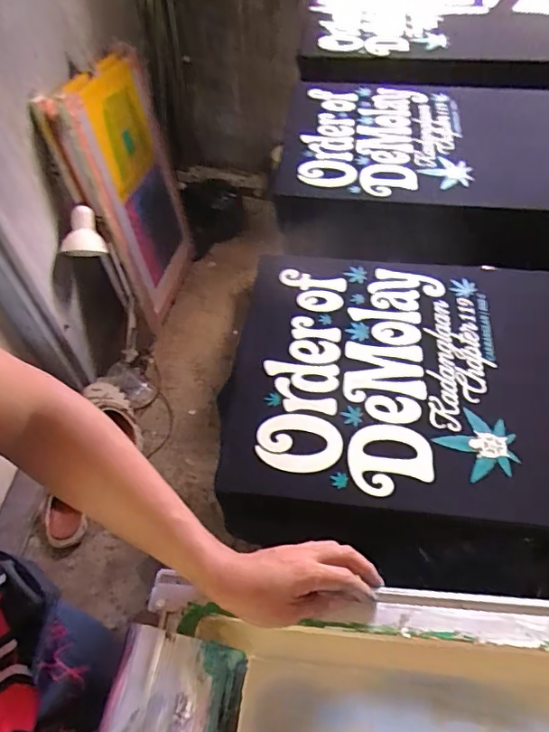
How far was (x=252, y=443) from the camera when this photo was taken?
25.10 inches

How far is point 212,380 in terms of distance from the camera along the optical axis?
176.2 centimetres

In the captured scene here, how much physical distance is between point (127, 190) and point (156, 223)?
0.219 m

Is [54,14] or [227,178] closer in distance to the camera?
[54,14]

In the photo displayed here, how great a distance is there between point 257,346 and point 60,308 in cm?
94.0

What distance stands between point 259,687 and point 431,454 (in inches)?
12.49

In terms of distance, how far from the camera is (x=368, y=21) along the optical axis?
54.75 inches

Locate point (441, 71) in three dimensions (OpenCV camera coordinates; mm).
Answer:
(425, -749, 1290)

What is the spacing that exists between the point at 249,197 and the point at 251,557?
6.858 feet

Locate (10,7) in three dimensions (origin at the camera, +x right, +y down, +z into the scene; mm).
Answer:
(-583, -790, 1117)

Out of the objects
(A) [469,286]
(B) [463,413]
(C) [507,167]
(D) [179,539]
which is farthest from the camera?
(C) [507,167]

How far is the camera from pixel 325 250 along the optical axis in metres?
1.107

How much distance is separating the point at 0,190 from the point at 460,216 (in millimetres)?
1013

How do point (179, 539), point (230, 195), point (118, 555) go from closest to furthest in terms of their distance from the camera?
point (179, 539)
point (118, 555)
point (230, 195)

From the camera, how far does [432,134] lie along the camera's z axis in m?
1.035

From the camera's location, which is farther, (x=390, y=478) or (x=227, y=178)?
(x=227, y=178)

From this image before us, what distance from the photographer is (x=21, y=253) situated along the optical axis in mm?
1249

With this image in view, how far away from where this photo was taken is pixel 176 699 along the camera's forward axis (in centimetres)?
43.4

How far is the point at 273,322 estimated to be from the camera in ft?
2.476

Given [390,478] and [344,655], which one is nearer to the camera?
[344,655]

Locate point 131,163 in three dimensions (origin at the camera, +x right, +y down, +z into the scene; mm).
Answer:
(-463, -655, 1636)

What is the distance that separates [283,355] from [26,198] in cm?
92.9

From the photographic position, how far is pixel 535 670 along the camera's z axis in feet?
1.504
